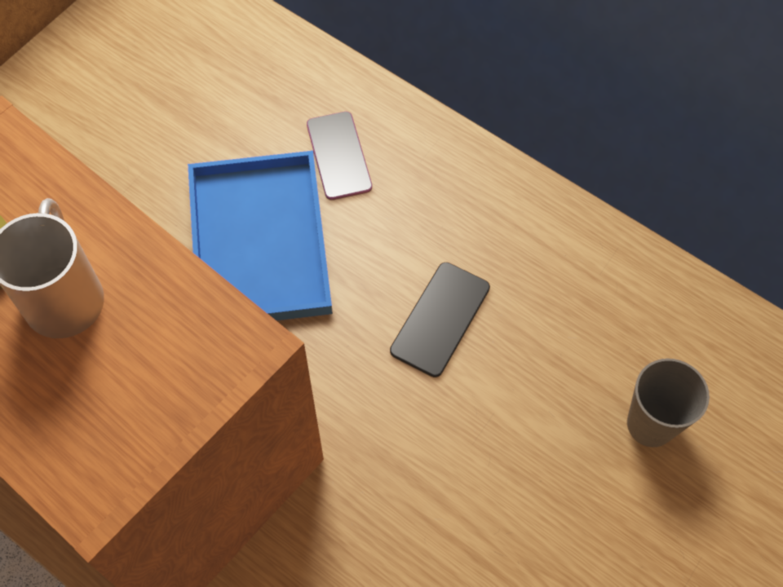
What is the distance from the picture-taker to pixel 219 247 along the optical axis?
4.850ft

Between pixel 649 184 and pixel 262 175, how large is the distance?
0.653 metres

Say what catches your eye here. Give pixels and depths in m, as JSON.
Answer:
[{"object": "tray", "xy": [263, 231], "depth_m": 1.490}, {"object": "cup", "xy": [666, 401], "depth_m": 1.361}]

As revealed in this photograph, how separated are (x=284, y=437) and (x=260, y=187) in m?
0.486

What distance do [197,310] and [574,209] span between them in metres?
0.672

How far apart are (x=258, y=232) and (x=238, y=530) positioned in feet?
1.449

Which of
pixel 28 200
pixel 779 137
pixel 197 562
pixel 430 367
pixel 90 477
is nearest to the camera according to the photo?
pixel 90 477

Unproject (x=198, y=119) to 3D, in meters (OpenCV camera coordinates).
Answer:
(-0.287, -0.259, 1.578)

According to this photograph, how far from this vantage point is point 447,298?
143.9 centimetres

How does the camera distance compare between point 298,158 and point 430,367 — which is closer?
point 430,367

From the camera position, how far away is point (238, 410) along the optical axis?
987 millimetres

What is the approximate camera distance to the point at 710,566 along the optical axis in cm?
128.9

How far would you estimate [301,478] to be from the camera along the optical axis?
1.317 meters

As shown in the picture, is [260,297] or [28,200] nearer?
[28,200]

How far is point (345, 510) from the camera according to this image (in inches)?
51.84

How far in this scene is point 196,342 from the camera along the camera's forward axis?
3.337 feet

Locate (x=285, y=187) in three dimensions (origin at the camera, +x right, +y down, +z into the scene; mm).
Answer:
(-153, -153, 1523)

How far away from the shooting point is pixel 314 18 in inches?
79.81
